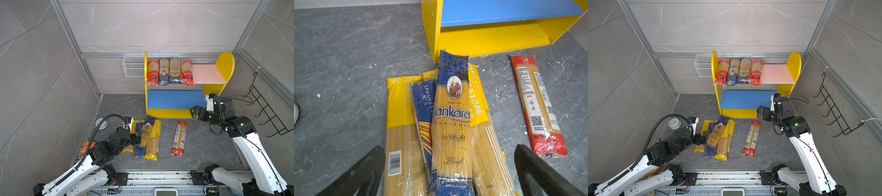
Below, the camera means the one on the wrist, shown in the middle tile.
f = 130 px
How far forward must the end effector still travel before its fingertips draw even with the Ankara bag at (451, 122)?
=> The Ankara bag at (451, 122) is 0.139 meters ahead.
